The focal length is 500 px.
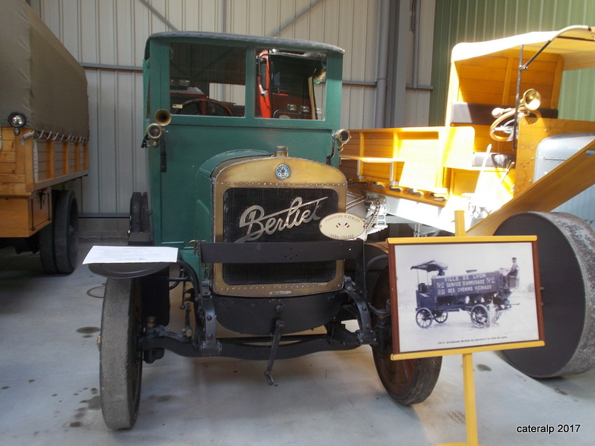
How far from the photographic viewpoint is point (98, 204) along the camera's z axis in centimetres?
757

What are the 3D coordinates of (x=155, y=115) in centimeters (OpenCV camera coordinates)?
(-85, -64, 299)

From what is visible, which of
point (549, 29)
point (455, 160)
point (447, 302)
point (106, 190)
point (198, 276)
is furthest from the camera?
point (106, 190)

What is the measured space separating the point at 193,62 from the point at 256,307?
1.86 meters

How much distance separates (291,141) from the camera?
11.5 ft

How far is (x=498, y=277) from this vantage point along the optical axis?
7.36 ft

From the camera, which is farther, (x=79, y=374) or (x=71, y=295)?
(x=71, y=295)

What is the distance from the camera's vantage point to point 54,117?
4.62 meters

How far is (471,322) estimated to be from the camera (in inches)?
86.0

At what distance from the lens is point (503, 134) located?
4566 mm

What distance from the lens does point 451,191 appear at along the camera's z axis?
180 inches

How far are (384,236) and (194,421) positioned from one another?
16.3ft

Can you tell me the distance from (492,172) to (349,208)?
2267mm

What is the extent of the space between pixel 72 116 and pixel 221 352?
423 centimetres

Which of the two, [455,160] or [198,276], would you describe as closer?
[198,276]

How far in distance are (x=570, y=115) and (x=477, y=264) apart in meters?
4.86

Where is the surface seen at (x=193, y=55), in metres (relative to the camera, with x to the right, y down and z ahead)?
(-0.70, -1.14, 3.38)

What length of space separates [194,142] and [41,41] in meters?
1.99

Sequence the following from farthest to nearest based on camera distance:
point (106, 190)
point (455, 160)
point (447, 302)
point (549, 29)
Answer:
1. point (106, 190)
2. point (549, 29)
3. point (455, 160)
4. point (447, 302)

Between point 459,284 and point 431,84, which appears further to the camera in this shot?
point 431,84

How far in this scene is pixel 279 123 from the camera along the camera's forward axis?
345 cm

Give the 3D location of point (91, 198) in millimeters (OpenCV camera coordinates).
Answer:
(-3119, -365, 7543)

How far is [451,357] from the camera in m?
3.56
